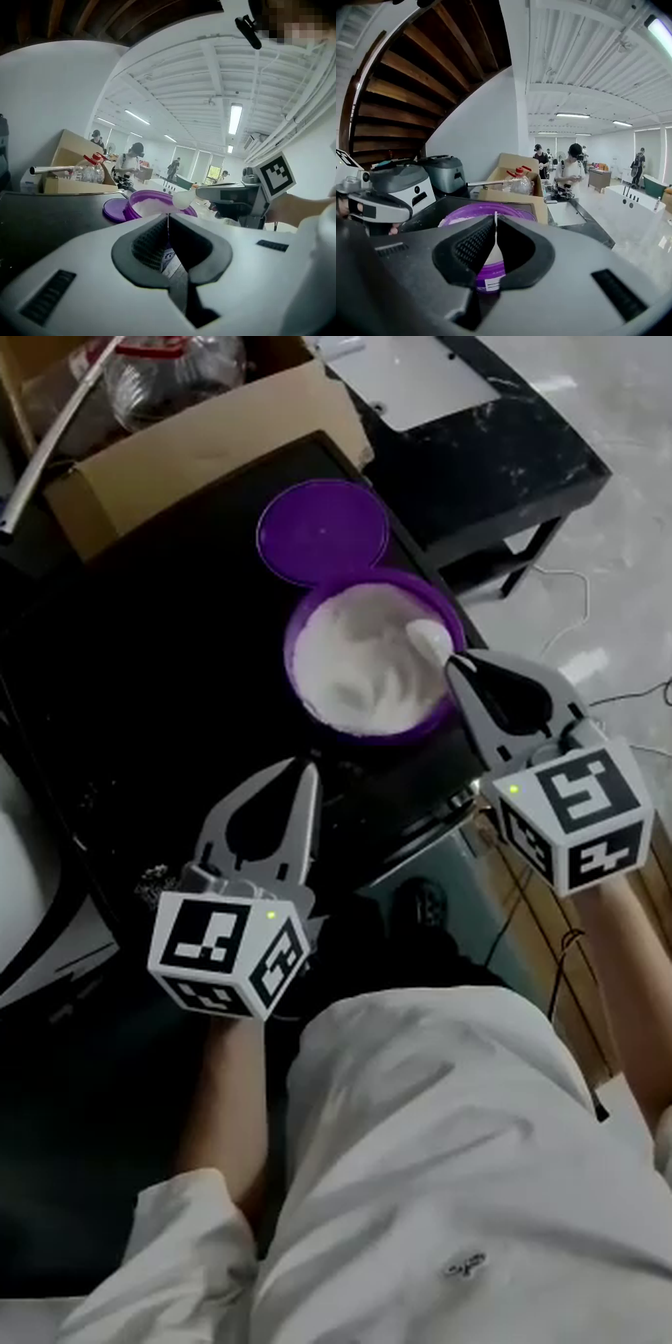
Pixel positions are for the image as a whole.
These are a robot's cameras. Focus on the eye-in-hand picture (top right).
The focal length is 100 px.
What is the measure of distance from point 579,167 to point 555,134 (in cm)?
397.7

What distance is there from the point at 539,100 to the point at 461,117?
2.30 metres

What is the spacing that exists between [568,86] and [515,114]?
1.65 metres

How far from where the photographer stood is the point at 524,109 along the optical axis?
1772mm

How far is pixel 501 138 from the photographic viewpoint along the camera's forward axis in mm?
1419

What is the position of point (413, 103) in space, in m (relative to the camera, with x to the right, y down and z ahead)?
(-1.029, -0.754, 0.755)

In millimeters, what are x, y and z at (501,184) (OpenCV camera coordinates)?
(-22, 160, 974)

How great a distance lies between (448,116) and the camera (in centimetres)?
136.4

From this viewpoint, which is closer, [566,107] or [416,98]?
[416,98]

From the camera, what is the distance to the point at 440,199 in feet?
1.83

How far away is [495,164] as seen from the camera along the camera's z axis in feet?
4.93

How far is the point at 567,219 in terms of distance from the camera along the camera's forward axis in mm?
778

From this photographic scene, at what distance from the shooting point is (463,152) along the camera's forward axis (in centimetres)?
149.2

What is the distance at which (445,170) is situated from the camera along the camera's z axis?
100.8cm

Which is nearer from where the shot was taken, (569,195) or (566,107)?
(569,195)

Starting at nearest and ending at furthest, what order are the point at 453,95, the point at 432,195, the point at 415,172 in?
the point at 415,172, the point at 432,195, the point at 453,95

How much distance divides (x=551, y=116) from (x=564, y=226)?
3896mm
